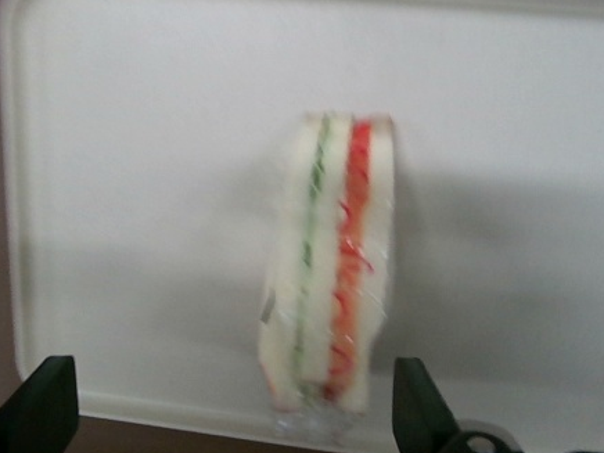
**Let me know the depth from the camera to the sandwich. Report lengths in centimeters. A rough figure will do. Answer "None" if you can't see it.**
23

